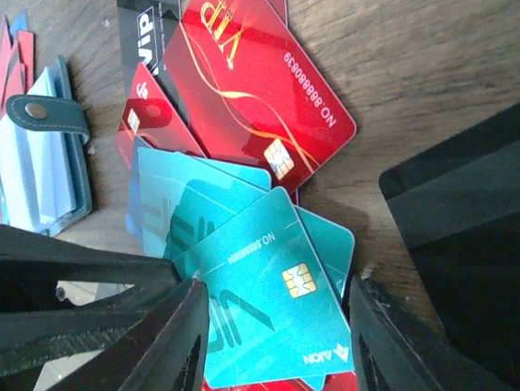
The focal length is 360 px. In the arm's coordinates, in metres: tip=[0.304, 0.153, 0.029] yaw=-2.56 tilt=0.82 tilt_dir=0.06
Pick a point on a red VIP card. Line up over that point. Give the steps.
Red VIP card: pixel (263, 109)
Where the gripper would land: (310, 285)
Error right in the image: about -0.019 m
Error up in the image: about 0.052 m
Image right, in the arm's axes = (cos(yaw), sin(yaw)) = (cos(-2.56), sin(-2.56)) = (-0.836, -0.549)
Image up, in the arm's axes = (-sin(yaw), cos(yaw)) = (0.549, -0.836)
Move = error right * image right + error up * image up = -0.019 * (-0.836, -0.549) + 0.052 * (0.549, -0.836) = (0.044, -0.033) m
Goal = tip + move = (0.304, 0.153) + (0.044, -0.033) = (0.348, 0.120) m
Length of the move = sqrt(0.044^2 + (-0.033)^2) = 0.055 m
Lined up before the move (within 0.02 m)? 0.055 >= 0.02, so no
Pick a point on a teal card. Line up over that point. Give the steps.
Teal card: pixel (281, 328)
Where the gripper would land: (310, 285)
Error right in the image: about -0.012 m
Error up in the image: about -0.018 m
Image right, in the arm's axes = (cos(yaw), sin(yaw)) = (cos(-2.56), sin(-2.56)) = (-0.836, -0.549)
Image up, in the arm's axes = (-sin(yaw), cos(yaw)) = (0.549, -0.836)
Move = error right * image right + error up * image up = -0.012 * (-0.836, -0.549) + (-0.018) * (0.549, -0.836) = (0.000, 0.022) m
Goal = tip + move = (0.304, 0.153) + (0.000, 0.022) = (0.304, 0.175) m
Length of the move = sqrt(0.000^2 + 0.022^2) = 0.022 m
Lined up before the move (within 0.02 m)? 0.022 >= 0.02, so no
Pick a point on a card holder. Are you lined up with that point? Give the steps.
Card holder: pixel (45, 175)
Where the gripper would land: (310, 285)
Error right in the image: about -0.213 m
Error up in the image: about 0.022 m
Image right, in the arm's axes = (cos(yaw), sin(yaw)) = (cos(-2.56), sin(-2.56)) = (-0.836, -0.549)
Image up, in the arm's axes = (-sin(yaw), cos(yaw)) = (0.549, -0.836)
Move = error right * image right + error up * image up = -0.213 * (-0.836, -0.549) + 0.022 * (0.549, -0.836) = (0.190, 0.099) m
Goal = tip + move = (0.304, 0.153) + (0.190, 0.099) = (0.494, 0.252) m
Length of the move = sqrt(0.190^2 + 0.099^2) = 0.214 m
Lined up (within 0.02 m)? 0.214 >= 0.02, so no
